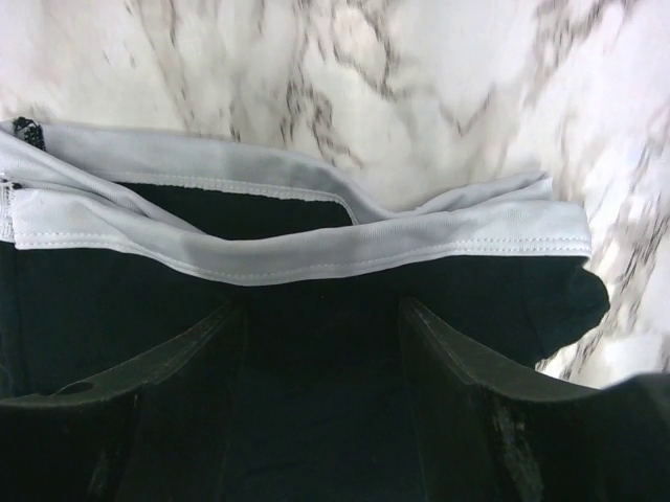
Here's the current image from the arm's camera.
the spot at column 386, row 243 observed depth: 140 millimeters.
depth to the spot at column 589, row 335: 171 millimeters.
point-to-point distance the spot at column 39, row 235–the spot at column 79, row 153: 30 millimeters.
deeper of the spot at column 629, row 271 and the spot at column 39, row 235: The spot at column 629, row 271.
more distant: the spot at column 515, row 97 or the spot at column 92, row 424: The spot at column 515, row 97.
the spot at column 79, row 153 distance from viewpoint: 131 millimeters.
the spot at column 92, row 424–the spot at column 515, row 97 distance: 145 millimeters.
